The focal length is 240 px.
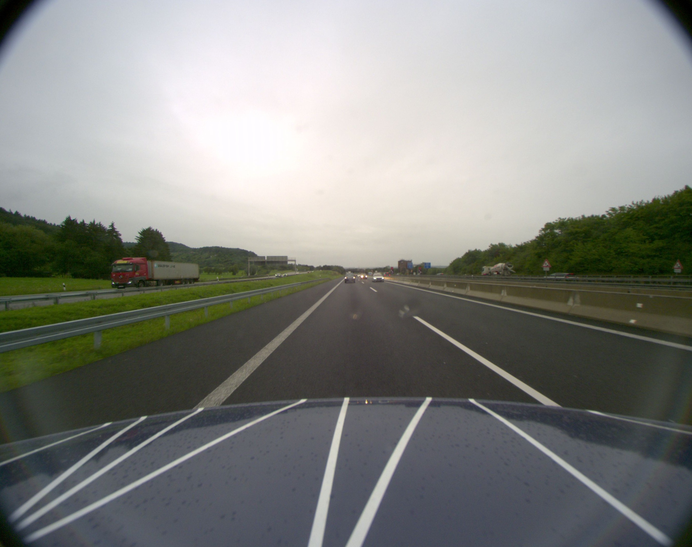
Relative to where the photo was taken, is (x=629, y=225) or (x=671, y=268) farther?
(x=629, y=225)

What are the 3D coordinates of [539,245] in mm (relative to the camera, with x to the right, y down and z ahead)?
(49367, -7930, 62327)

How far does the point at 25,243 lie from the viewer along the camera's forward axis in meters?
59.5

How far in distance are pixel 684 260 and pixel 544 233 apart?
95.1 ft

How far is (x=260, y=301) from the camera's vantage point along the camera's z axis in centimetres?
1435

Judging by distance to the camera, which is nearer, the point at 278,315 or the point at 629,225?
the point at 278,315

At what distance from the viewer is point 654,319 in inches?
225

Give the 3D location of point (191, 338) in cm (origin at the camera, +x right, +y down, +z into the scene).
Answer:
(-443, 175, 688)

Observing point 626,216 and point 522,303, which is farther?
point 626,216

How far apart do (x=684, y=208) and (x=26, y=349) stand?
6154 cm

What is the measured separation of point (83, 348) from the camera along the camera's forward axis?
585 cm

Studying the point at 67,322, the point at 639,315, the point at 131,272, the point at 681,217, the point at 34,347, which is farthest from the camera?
the point at 681,217

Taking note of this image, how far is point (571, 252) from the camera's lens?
169 feet

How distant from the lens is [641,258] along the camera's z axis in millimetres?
36716

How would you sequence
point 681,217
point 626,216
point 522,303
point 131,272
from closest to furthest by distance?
point 522,303, point 131,272, point 681,217, point 626,216

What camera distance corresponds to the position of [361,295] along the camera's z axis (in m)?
18.1

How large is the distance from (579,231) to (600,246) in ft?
14.1

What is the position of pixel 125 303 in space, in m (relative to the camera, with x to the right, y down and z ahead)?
(-9.28, 1.12, 10.19)

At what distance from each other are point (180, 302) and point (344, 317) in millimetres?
8880

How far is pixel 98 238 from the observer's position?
216 ft

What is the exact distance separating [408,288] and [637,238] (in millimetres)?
41502

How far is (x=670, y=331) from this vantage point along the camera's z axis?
17.5 ft

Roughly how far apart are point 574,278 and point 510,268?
25228mm
